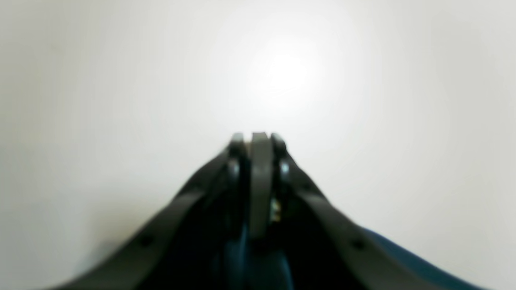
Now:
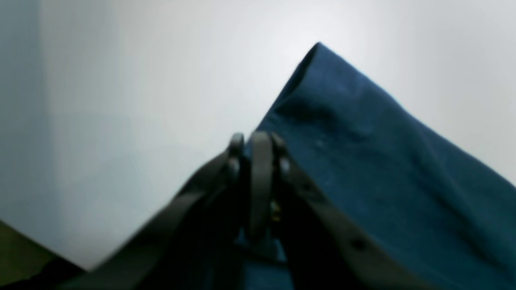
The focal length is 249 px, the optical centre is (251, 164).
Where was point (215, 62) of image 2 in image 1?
[65, 235]
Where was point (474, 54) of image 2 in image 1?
[382, 193]
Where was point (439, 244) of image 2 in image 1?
out of view
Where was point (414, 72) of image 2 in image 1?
hidden
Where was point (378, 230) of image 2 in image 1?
out of view
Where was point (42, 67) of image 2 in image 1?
out of view
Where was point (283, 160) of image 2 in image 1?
on the gripper
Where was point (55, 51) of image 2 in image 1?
out of view
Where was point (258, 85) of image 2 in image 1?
hidden
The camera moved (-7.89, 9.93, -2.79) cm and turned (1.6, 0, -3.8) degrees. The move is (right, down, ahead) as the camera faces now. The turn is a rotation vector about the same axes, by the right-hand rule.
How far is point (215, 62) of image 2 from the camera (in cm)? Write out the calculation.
Match in image 1: (65, 235)
Lens distortion: small
Without the rotation = (65, 235) rotated by (-1.6, 0, 3.8) degrees = (59, 230)
Disparity in y = 230 - 62 = 168 px
Pixels from centre = 230 - 164 = 66 px
Depth = (focal length · move down - pixels from centre · move ahead) / disparity = (249 · 9.93 - 66 · (-2.79)) / 168 = (2472.57 - (-184.14)) / 168 = 2656.71 / 168 = 15.8 cm
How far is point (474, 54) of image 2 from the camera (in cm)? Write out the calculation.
Match in image 1: (382, 193)
Lens distortion: small
Without the rotation = (382, 193) rotated by (-1.6, 0, 3.8) degrees = (380, 209)
Disparity in y = 209 - 54 = 155 px
Pixels from centre = 209 - 164 = 45 px
Depth = (focal length · move down - pixels from centre · move ahead) / disparity = (249 · 9.93 - 45 · (-2.79)) / 155 = (2472.57 - (-125.55)) / 155 = 2598.12 / 155 = 16.8 cm
